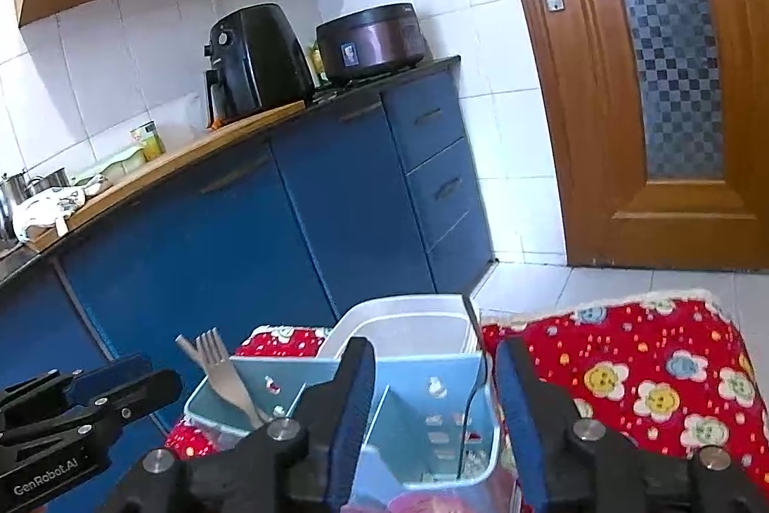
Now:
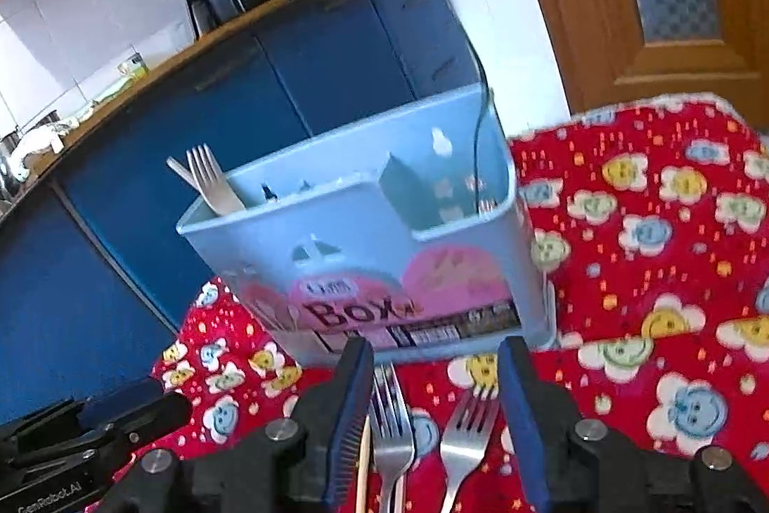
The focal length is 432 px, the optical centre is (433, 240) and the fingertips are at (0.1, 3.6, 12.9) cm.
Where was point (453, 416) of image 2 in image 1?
out of view
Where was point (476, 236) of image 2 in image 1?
[458, 492]
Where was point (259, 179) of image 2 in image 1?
[262, 370]
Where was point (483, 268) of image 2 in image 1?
[460, 508]
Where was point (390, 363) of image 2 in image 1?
out of view
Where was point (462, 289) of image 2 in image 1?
out of view
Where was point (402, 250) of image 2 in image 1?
[391, 489]
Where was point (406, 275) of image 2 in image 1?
[392, 503]
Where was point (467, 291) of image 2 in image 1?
out of view
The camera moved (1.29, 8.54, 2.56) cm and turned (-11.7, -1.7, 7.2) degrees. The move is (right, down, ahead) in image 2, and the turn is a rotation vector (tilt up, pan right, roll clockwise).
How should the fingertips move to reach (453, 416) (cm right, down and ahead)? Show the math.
Same point in image 1: out of view, so can't triangulate
Depth by eye ≈ 21.5 cm
Right of the camera ≈ 1.1 cm
Down from the camera ≈ 9.3 cm
From the fingertips = (right, down, depth) - fingertips = (1.1, 9.3, 21.5) - (0.1, 3.6, 12.9) = (1.0, 5.7, 8.6) cm
Between the fingers? no
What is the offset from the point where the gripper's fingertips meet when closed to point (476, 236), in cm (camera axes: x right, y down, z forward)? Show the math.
Same point in image 1: (458, 492)
Lens distortion: too large to triangulate
Depth by eye ≈ 19.0 cm
Right of the camera = (x - centre x) * depth / focal length = (476 - 433) * 19.0 / 432 = 1.9 cm
Down from the camera = (y - centre y) * depth / focal length = (236 - 240) * 19.0 / 432 = -0.2 cm
From the fingertips = (right, down, depth) - fingertips = (1.9, -0.2, 19.0) - (0.1, 3.6, 12.9) = (1.8, -3.8, 6.1) cm
Between the fingers? no
